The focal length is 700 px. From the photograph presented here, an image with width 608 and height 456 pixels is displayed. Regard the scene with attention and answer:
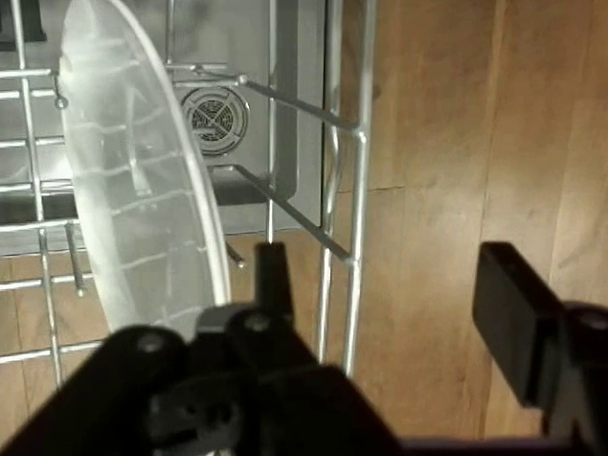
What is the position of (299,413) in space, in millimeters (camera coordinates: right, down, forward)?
(-1, 25, 93)

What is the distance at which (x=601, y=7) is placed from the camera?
1.141 meters

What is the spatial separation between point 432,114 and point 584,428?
41.00 inches

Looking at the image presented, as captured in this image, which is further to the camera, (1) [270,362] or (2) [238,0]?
(2) [238,0]

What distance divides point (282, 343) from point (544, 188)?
1.178 m

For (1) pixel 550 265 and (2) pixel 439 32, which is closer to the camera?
(2) pixel 439 32

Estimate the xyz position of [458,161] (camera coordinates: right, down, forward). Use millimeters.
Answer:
(247, -108, 1149)

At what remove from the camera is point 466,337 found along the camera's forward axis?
1.274 metres

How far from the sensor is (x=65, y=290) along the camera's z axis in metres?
1.019

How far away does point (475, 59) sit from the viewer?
1.099 metres

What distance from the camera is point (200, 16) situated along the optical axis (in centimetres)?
70.0

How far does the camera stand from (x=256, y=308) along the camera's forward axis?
129mm

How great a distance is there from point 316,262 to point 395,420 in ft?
1.182

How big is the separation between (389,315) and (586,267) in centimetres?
38.7

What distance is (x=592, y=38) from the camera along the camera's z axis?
115.4 cm

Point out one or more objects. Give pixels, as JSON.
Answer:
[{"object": "plate", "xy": [138, 171]}]

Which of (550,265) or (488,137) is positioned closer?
(488,137)

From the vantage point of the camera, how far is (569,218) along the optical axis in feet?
4.127
